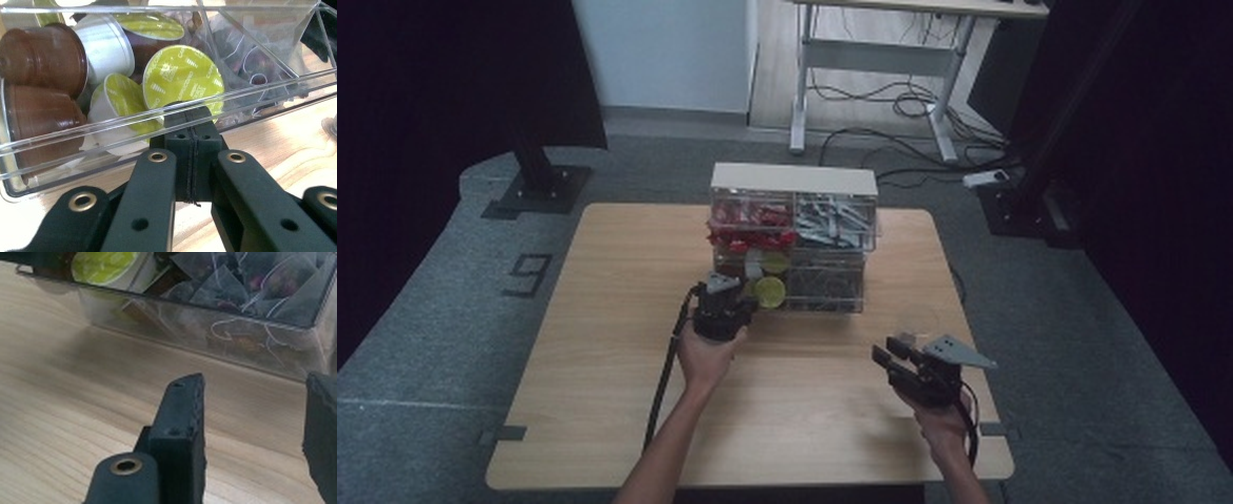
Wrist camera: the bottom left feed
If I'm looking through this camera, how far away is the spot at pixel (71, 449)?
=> 26.4 cm
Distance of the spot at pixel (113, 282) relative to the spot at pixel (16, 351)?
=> 17.3 cm
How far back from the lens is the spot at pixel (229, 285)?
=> 26.2 cm
